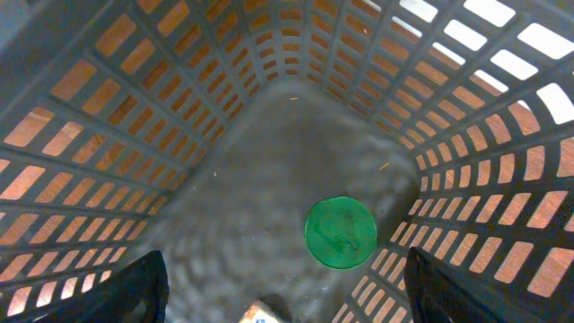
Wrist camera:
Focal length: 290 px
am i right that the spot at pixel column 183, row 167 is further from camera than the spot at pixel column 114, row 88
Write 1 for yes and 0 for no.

1

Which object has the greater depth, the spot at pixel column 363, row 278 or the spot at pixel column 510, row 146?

Farther: the spot at pixel column 363, row 278

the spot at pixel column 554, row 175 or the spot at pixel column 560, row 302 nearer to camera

The spot at pixel column 560, row 302 is in front.

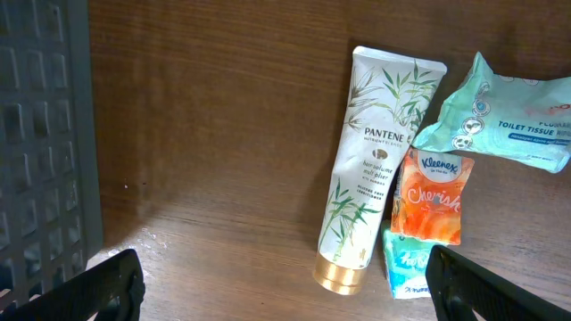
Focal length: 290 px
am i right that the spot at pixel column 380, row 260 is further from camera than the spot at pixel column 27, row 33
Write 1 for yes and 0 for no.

1

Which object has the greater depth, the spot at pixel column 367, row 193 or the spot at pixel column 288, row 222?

Farther: the spot at pixel column 288, row 222

